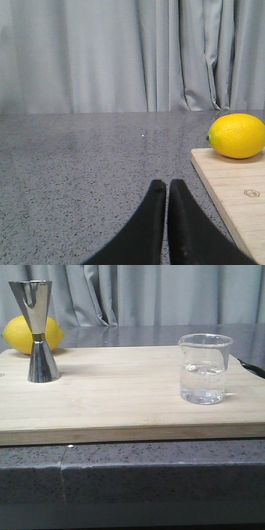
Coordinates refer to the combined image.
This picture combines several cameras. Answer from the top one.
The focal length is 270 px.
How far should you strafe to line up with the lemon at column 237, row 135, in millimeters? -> About 97 millimeters to the right, I think.
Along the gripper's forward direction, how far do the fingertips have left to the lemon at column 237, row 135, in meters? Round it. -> Around 0.24 meters forward.
